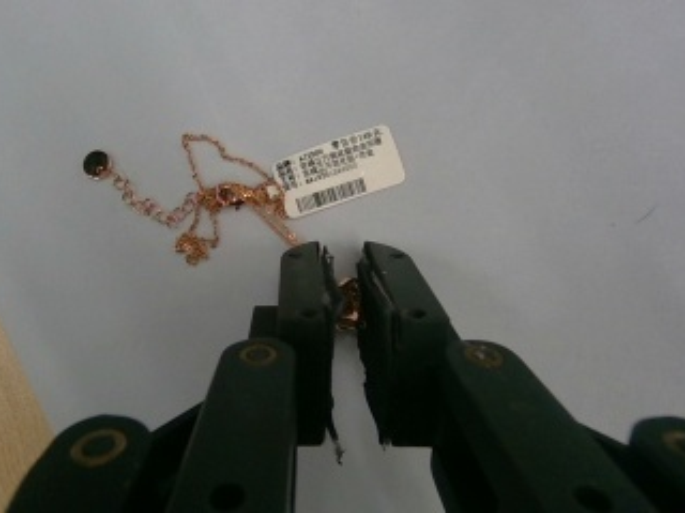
<question>The surface at (88, 22) vs the surface at (290, 270): is the first one nearer the camera? Answer yes or no.</question>
<answer>no</answer>
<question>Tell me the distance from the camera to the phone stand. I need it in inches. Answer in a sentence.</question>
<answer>I can't spot any phone stand.</answer>
<question>Length of the straight line joining the surface at (317, 195) and the surface at (183, 169), in inches? Answer in a sentence.</question>
<answer>From the surface at (317, 195) to the surface at (183, 169) it is 1.3 in.</answer>
